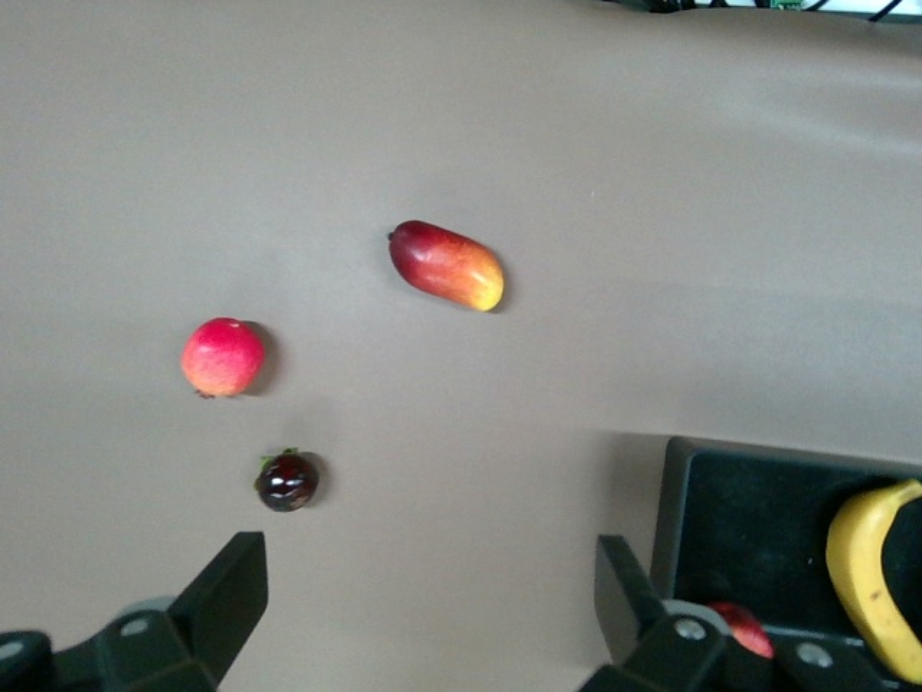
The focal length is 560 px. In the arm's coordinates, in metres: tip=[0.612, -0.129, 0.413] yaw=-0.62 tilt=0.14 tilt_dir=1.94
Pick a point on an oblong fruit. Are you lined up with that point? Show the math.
Oblong fruit: at (445, 267)
Where the gripper would land: (502, 406)
Gap right in the image ~ -0.048 m
Gap up in the image ~ 0.136 m
Image right, in the arm's axes = (cos(yaw), sin(yaw)) = (cos(-0.62), sin(-0.62)) = (0.814, -0.581)
Image up, in the arm's axes = (-sin(yaw), cos(yaw)) = (0.581, 0.814)
Move = gap right * image right + gap up * image up = -0.048 * (0.814, -0.581) + 0.136 * (0.581, 0.814) = (0.040, 0.139) m
Goal = tip + move = (0.612, -0.129) + (0.040, 0.139) = (0.652, 0.010) m
Distance to move = sqrt(0.040**2 + 0.139**2) = 0.145 m
Lined up (within 0.02 m)? 0.145 >= 0.02, so no
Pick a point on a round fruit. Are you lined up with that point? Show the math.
Round fruit: at (222, 358)
Where the gripper would land: (502, 406)
Gap right in the image ~ -0.268 m
Gap up in the image ~ 0.054 m
Image right, in the arm's axes = (cos(yaw), sin(yaw)) = (cos(-0.62), sin(-0.62)) = (0.814, -0.581)
Image up, in the arm's axes = (-sin(yaw), cos(yaw)) = (0.581, 0.814)
Move = gap right * image right + gap up * image up = -0.268 * (0.814, -0.581) + 0.054 * (0.581, 0.814) = (-0.187, 0.200) m
Goal = tip + move = (0.612, -0.129) + (-0.187, 0.200) = (0.425, 0.071) m
Distance to move = sqrt((-0.187)**2 + 0.200**2) = 0.274 m
Lined up (within 0.02 m)? 0.274 >= 0.02, so no
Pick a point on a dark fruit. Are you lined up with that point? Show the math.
Dark fruit: at (285, 482)
Where the gripper would land: (502, 406)
Gap right in the image ~ -0.216 m
Gap up in the image ~ -0.072 m
Image right, in the arm's axes = (cos(yaw), sin(yaw)) = (cos(-0.62), sin(-0.62)) = (0.814, -0.581)
Image up, in the arm's axes = (-sin(yaw), cos(yaw)) = (0.581, 0.814)
Move = gap right * image right + gap up * image up = -0.216 * (0.814, -0.581) + (-0.072) * (0.581, 0.814) = (-0.218, 0.067) m
Goal = tip + move = (0.612, -0.129) + (-0.218, 0.067) = (0.394, -0.062) m
Distance to move = sqrt((-0.218)**2 + 0.067**2) = 0.228 m
Lined up (within 0.02 m)? 0.228 >= 0.02, so no
